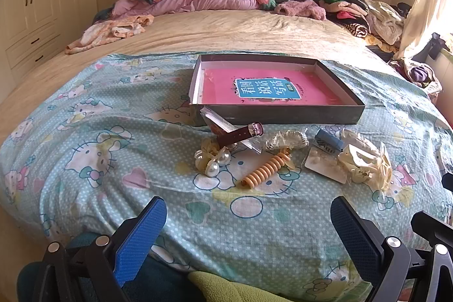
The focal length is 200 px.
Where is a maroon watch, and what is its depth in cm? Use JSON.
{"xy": [239, 132], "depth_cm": 23.9}
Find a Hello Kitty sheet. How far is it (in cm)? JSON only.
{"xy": [117, 131], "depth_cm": 27.0}
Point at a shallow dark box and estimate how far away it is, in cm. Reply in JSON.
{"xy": [280, 115], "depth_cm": 31.0}
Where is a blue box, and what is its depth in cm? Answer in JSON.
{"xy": [329, 141], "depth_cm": 27.4}
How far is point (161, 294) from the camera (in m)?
0.137
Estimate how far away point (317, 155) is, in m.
0.281
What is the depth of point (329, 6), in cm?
109.0
